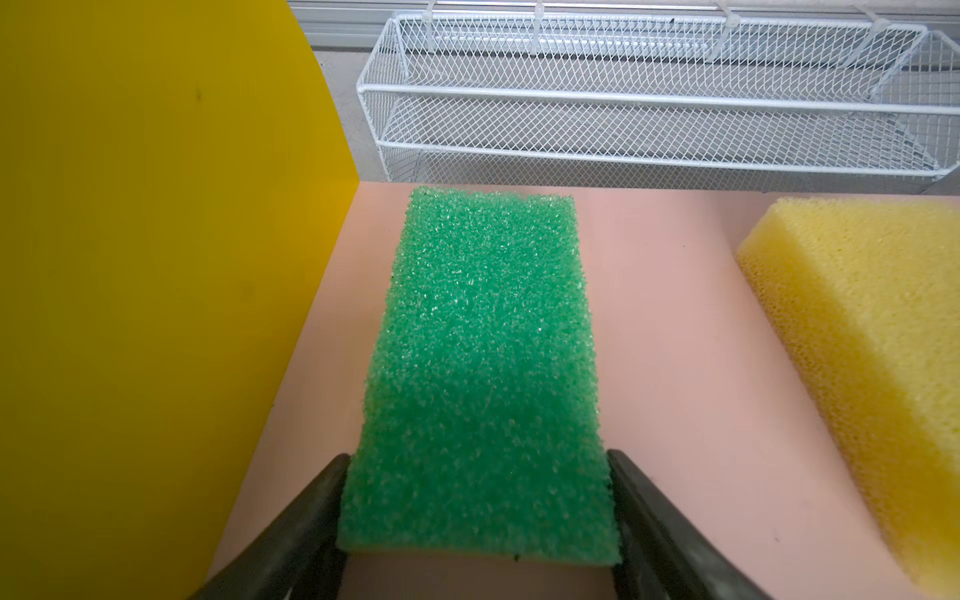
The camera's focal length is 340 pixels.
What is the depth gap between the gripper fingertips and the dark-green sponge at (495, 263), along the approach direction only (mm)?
39 millimeters

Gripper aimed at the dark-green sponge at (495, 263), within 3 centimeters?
No

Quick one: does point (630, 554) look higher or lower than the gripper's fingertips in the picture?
Lower

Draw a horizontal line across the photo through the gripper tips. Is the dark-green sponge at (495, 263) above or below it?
Above

